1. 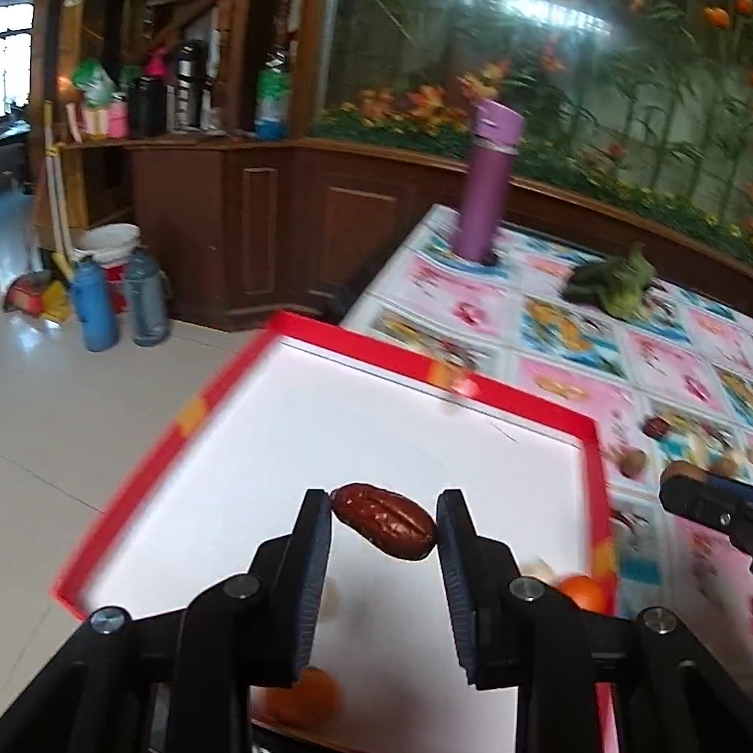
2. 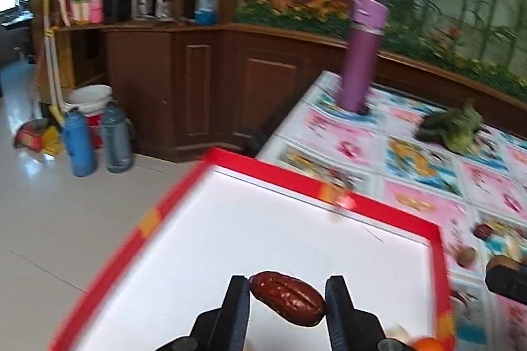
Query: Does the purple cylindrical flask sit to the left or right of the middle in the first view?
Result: right
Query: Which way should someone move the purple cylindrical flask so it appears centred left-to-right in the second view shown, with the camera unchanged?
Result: left
